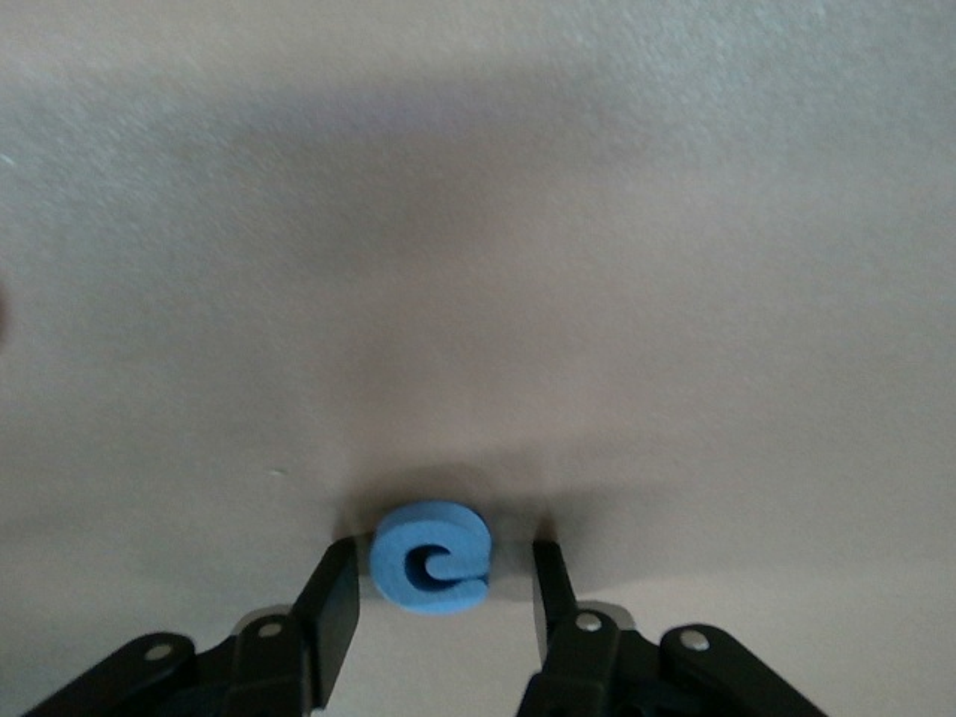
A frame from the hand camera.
- lens-to-blue curled letter near <429, 560> distance: 14.4 centimeters
- the blue curled letter near <429, 560> breadth: 2.9 centimeters
